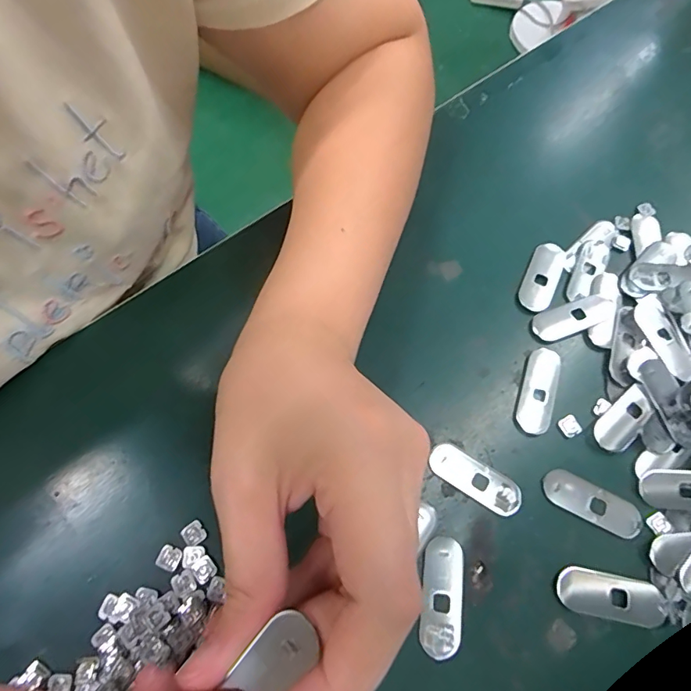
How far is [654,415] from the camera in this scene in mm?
251

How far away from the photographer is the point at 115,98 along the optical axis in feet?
0.65

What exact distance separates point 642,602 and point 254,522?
0.20 m

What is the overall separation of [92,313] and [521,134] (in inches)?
12.48

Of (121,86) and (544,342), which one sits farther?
(544,342)

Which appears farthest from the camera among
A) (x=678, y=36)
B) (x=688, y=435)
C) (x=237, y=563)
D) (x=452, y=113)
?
(x=678, y=36)

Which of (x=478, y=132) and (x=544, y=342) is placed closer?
(x=544, y=342)

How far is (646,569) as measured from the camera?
8.84 inches

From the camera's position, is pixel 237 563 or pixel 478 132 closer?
pixel 237 563

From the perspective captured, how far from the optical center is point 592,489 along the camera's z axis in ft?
0.79

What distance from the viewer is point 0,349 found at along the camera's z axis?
0.23 m

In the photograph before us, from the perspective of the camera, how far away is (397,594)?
0.10 m

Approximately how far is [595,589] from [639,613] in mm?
22

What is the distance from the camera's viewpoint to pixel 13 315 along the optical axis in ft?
0.76

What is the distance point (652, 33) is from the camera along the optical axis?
14.82 inches

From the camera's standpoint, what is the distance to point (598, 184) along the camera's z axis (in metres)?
0.32

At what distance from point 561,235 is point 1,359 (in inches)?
13.09

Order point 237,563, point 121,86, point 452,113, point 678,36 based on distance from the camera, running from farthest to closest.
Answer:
point 678,36, point 452,113, point 121,86, point 237,563

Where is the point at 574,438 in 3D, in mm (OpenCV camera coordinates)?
(125, 50, 249)

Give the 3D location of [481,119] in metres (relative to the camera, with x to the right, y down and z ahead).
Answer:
(0.101, -0.167, 0.339)

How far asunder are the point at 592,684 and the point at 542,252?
22.9cm

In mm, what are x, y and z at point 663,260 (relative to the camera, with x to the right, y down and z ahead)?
(200, -53, 289)

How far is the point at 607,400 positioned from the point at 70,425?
0.33 m
